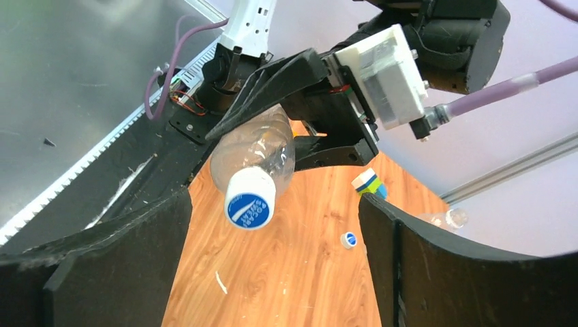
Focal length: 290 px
Direction check: does moving the white cap at (249,197) to the bottle cap at (347,238) mean going left or right in the image?
right
does moving the bottle cap at (347,238) to the white cap at (249,197) mean bringing it closer to the camera or farther from the camera?
closer
From this view, does the white cap at (249,197) appear narrower than 2 inches? (yes/no)
yes
